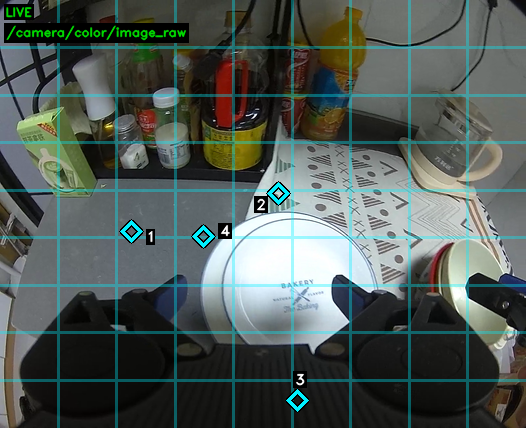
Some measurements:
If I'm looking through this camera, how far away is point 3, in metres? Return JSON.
{"answer_m": 0.042}

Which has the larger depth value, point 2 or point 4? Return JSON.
{"answer": "point 2"}

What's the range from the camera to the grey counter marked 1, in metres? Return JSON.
{"answer_m": 0.335}

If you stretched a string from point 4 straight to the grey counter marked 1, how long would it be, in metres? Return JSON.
{"answer_m": 0.115}

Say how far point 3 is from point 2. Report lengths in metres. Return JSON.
{"answer_m": 0.364}

